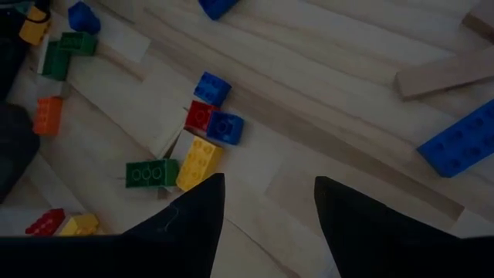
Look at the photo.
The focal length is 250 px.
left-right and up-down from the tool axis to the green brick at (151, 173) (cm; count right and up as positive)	[-13, -8]
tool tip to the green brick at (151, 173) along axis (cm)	17
